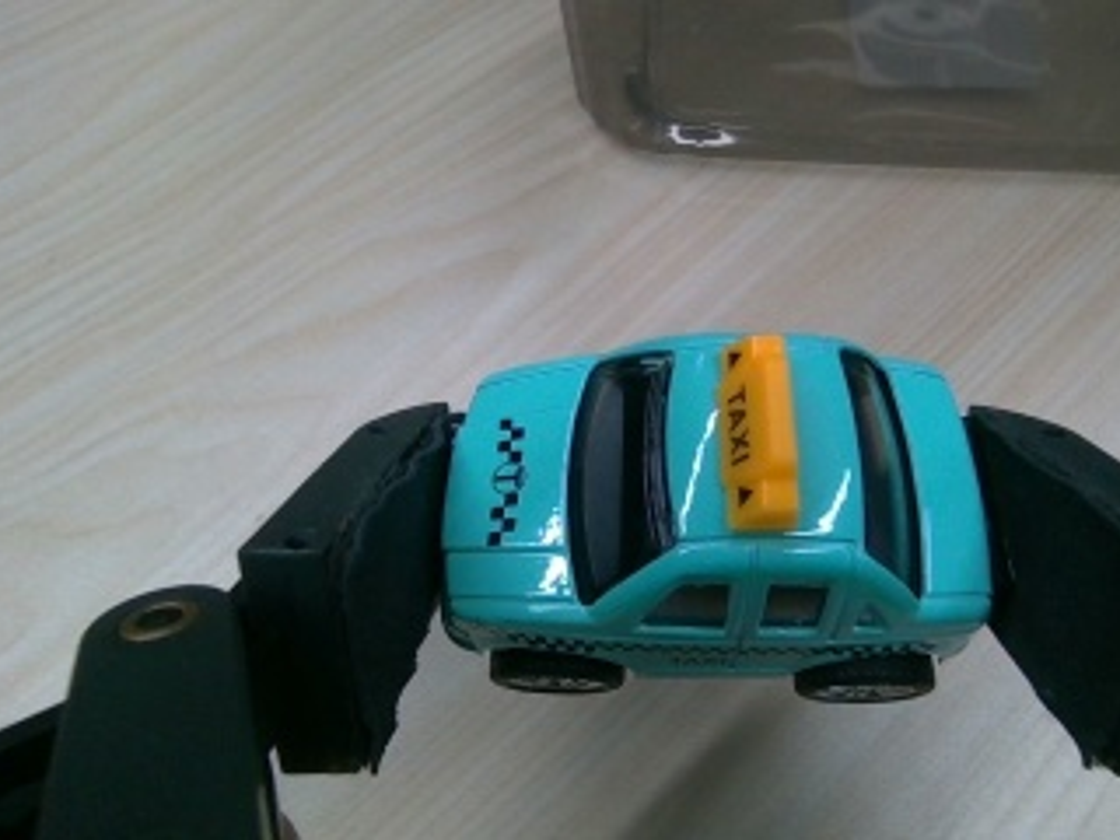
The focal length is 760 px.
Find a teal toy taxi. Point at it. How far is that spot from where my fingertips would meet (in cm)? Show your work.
Where the fingertips would meet: at (709, 470), depth ≈ 11.4 cm
Teal toy taxi: at (712, 512), depth ≈ 7.2 cm
Ahead = object depth − fingertip depth = 7.2 − 11.4 = -4.2 cm
Right of the fingertips ≈ -0.3 cm
Down from the fingertips ≈ 0.1 cm
Total distance = √(ahead² + right² + down²) = √((-4.2)² + (-0.3)² + 0.1²) = 4.2 cm
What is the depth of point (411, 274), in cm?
18.7
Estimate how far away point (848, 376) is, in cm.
8.2
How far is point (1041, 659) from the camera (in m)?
0.078
